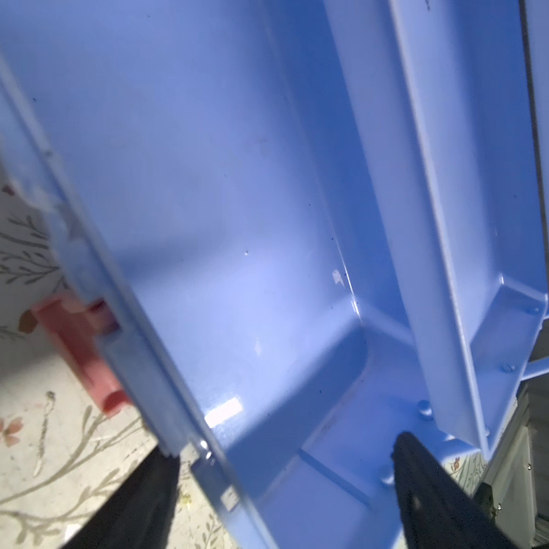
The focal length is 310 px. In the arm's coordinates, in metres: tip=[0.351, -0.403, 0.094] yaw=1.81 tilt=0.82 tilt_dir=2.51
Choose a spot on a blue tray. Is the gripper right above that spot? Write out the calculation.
Blue tray: at (272, 164)
Where the gripper would land: (187, 389)
Gap right in the picture ~ 0.045 m
Gap up in the picture ~ 0.112 m
Picture right, in the arm's axes = (cos(yaw), sin(yaw)) = (cos(1.81), sin(1.81)) = (-0.237, 0.972)
Picture up, in the arm's axes = (-sin(yaw), cos(yaw)) = (-0.972, -0.237)
Move = gap right * picture right + gap up * picture up = 0.045 * (-0.237, 0.972) + 0.112 * (-0.972, -0.237) = (-0.120, 0.017) m
Target = tip + move = (0.351, -0.403) + (-0.120, 0.017) = (0.231, -0.386) m
Length of the move = sqrt((-0.120)**2 + 0.017**2) = 0.121 m
Lined up (within 0.02 m)? 0.121 >= 0.02, so no
